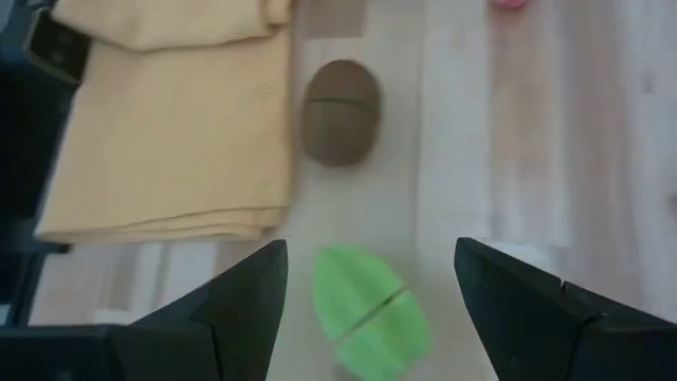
nearer item, the spot at (525, 51) vs the spot at (394, 289) = The spot at (394, 289).
depth of the spot at (105, 83) = 27.6cm.
camera range to the spot at (616, 55) = 22.0cm.
farthest of the spot at (439, 127) and the spot at (65, 122) = The spot at (65, 122).
